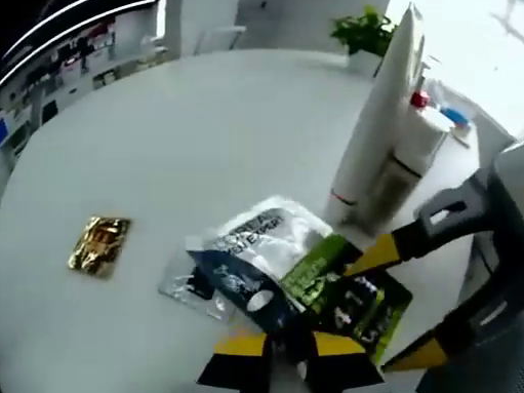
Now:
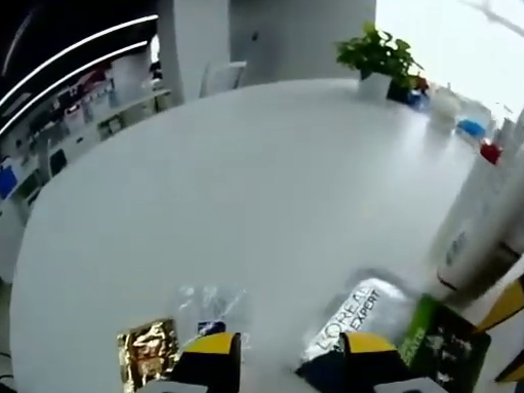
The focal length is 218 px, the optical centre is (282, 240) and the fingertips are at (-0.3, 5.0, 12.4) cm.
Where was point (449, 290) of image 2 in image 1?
[346, 207]
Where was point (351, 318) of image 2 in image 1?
[247, 234]
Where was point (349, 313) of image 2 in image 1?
[249, 229]
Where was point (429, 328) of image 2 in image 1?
[332, 262]
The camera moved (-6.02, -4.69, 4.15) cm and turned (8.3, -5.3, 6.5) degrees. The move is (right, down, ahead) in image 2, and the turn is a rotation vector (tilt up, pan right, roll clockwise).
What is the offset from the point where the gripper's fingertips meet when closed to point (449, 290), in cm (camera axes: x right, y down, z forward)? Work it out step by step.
Match in image 1: (346, 207)
Lens distortion: too large to triangulate
Depth by eye ≈ 13.3 cm
Right of the camera ≈ 13.4 cm
Down from the camera ≈ 4.1 cm
From the fingertips = (right, down, depth) − fingertips = (13.4, 4.1, 13.3) − (-0.3, 5.0, 12.4) = (13.7, -0.9, 0.9) cm
Would closing now pinch that exact spot? no
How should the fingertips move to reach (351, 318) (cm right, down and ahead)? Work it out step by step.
Match in image 1: (247, 234)
Lens distortion: small
Corrected for the turn = (247, 234) rotated by (-8.3, 5.3, -6.5) degrees = (269, 268)
Shift in x = 269 − 351 = -82 px
Pixels from centre = 269 − 282 = -13 px
Depth = (focal length × move right − pixels from centre × move ahead) ÷ shift = (218 × (-6.02) − (-13) × 4.15) ÷ (-82) = (-1312.36 − (-53.95)) ÷ (-82) = -1258.41 ÷ (-82) = 15.3 cm
Right of the camera ≈ 5.3 cm
Down from the camera ≈ 6.0 cm
From the fingertips = (right, down, depth) − fingertips = (5.3, 6.0, 15.3) − (-0.3, 5.0, 12.4) = (5.6, 1.0, 2.9) cm
Would closing now pinch that exact spot? no
